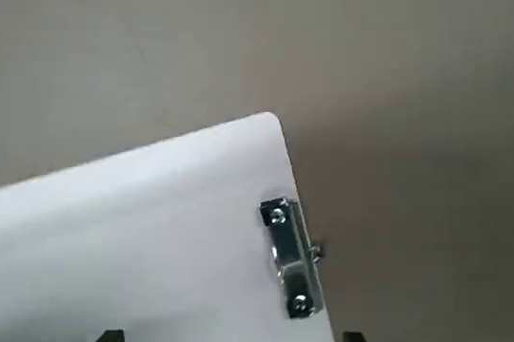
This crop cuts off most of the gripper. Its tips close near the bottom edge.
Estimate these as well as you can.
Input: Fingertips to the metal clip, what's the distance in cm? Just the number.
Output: 13.1
